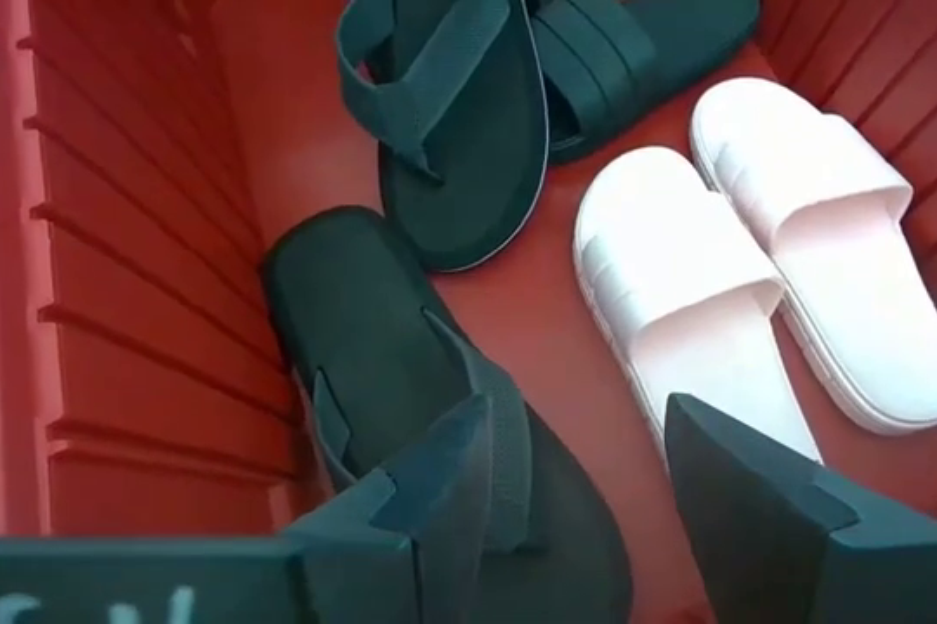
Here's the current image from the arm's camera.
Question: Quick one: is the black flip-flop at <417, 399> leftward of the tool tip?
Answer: yes

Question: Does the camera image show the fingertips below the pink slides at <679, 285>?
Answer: Yes.

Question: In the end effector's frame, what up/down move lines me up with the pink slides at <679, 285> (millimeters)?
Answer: The gripper's vertical error to the pink slides at <679, 285>, expressed in its own frame, is 34 millimeters down.

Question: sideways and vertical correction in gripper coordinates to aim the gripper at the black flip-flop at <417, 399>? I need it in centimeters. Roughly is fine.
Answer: Move the gripper 7 centimeters to the left and 9 centimeters down.

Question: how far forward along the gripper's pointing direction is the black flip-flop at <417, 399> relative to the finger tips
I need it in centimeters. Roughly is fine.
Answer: That'd be 17 centimeters.

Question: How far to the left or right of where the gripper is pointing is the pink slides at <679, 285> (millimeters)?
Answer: That's 66 millimeters to the right.

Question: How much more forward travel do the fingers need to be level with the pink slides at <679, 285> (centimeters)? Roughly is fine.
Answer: About 19 centimeters, forward only.

